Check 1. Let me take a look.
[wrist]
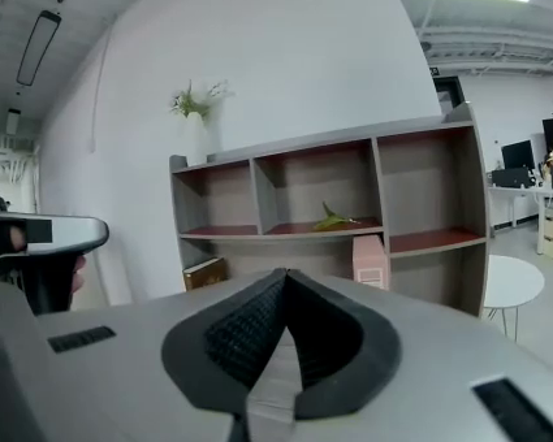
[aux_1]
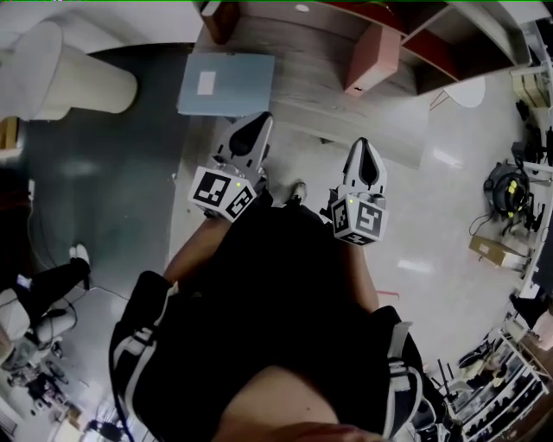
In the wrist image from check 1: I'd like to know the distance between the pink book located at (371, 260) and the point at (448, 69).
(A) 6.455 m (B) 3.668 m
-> (B)
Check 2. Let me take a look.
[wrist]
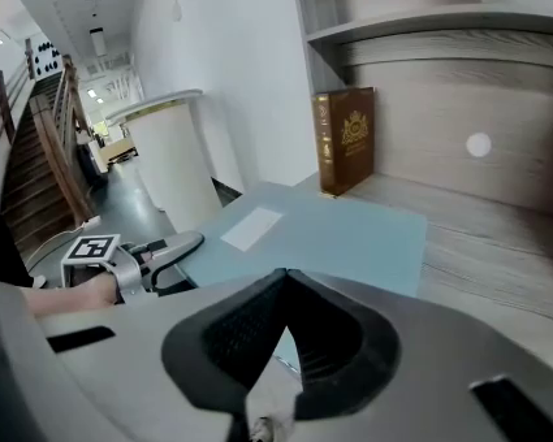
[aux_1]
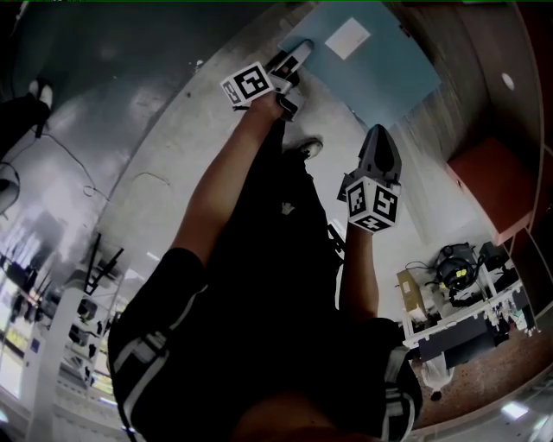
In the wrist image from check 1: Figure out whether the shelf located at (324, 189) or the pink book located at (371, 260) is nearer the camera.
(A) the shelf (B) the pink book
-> (B)
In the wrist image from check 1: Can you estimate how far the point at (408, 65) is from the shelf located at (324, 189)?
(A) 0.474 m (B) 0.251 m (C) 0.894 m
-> (A)
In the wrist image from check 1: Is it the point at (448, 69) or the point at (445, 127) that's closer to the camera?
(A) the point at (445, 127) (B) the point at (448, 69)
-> (A)
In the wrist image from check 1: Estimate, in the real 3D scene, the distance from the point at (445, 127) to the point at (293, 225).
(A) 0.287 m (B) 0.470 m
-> (B)
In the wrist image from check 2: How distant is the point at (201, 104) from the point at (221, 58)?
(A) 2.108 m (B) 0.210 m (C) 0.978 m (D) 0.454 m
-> (D)
